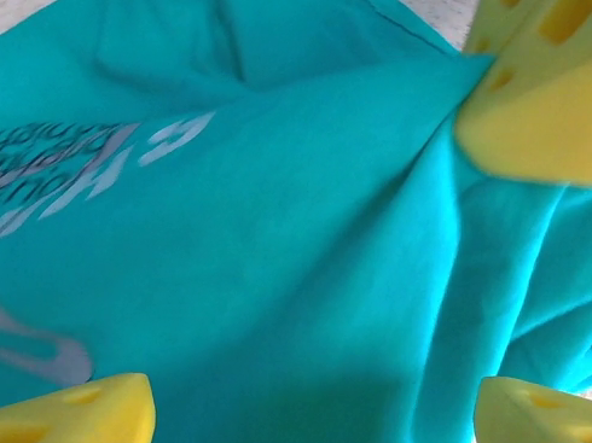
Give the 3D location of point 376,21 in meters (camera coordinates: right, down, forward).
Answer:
(0.053, -0.131, 0.307)

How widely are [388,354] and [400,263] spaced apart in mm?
21

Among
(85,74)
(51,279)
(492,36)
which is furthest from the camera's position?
(85,74)

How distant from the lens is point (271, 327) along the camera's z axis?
111 millimetres

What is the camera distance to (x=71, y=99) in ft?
0.881

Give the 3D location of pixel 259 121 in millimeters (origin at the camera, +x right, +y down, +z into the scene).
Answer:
(-8, -23, 110)

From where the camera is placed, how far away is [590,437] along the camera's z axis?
0.067 metres

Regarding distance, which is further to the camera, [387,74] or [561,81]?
[387,74]

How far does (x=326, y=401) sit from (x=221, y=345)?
29 mm

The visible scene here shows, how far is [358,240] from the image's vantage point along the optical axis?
10.1 cm

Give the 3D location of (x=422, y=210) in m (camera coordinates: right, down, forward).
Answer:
(0.026, -0.002, 0.097)

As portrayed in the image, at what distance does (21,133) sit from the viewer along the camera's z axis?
22.4cm

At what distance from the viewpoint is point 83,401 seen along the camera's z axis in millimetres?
80

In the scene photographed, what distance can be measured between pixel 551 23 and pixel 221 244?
7.9 cm

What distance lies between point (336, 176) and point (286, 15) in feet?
0.794

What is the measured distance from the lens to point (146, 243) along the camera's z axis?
11.9 cm

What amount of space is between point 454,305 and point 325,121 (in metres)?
0.054

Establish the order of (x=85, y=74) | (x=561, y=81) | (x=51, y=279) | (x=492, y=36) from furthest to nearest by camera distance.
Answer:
(x=85, y=74)
(x=51, y=279)
(x=492, y=36)
(x=561, y=81)

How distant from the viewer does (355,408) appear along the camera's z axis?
106 mm

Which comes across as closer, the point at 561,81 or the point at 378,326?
the point at 561,81

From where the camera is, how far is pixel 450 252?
3.98 inches

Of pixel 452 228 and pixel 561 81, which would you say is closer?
pixel 561 81
